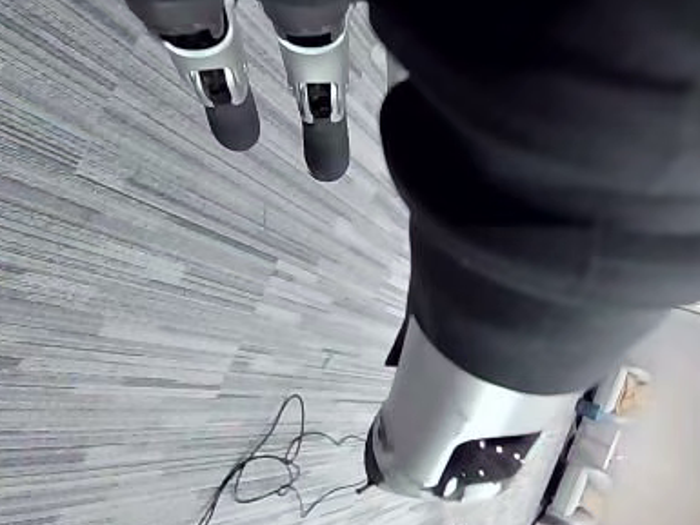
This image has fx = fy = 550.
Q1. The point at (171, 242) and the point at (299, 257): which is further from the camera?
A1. The point at (299, 257).

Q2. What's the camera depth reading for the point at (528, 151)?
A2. 0.06 m.

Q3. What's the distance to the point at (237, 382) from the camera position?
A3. 1.23 m.

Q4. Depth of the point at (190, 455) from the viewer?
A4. 1.20 m.

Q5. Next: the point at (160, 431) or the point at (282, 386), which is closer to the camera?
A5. The point at (160, 431).

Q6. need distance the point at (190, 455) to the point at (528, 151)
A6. 1.26 m.

